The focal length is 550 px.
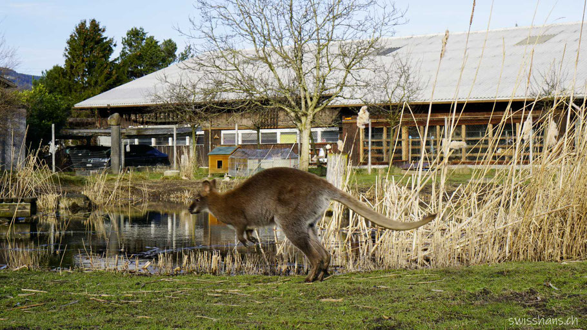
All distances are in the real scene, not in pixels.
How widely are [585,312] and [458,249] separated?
10.1 ft

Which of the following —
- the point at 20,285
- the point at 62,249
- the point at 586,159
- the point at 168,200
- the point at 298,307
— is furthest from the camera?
the point at 168,200

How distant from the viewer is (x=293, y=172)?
579cm

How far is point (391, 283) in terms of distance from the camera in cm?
550

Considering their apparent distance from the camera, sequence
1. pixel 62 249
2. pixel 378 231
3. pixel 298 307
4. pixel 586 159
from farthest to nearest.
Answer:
pixel 62 249
pixel 378 231
pixel 586 159
pixel 298 307

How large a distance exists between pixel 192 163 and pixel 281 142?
33.4 ft

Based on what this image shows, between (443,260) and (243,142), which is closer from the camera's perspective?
(443,260)

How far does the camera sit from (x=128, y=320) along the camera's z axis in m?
4.06

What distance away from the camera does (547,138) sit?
6988mm

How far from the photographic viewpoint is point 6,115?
80.6ft

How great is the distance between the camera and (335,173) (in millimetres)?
8539

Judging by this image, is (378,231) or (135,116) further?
(135,116)

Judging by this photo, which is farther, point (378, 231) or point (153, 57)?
point (153, 57)

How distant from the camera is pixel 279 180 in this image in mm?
5789

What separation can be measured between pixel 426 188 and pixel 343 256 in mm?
12267

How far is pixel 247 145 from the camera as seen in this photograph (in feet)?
107

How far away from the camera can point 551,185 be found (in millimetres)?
6840

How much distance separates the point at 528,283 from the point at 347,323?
220cm

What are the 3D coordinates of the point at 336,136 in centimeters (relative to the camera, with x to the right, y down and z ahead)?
(257, -168, 3269)

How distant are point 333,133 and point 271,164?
10424 mm

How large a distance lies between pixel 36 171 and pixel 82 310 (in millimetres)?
12407

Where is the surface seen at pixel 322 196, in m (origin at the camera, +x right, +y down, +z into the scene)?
(0.30, 0.32, 5.64)

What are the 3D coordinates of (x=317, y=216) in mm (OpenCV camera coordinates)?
(249, 535, 5629)
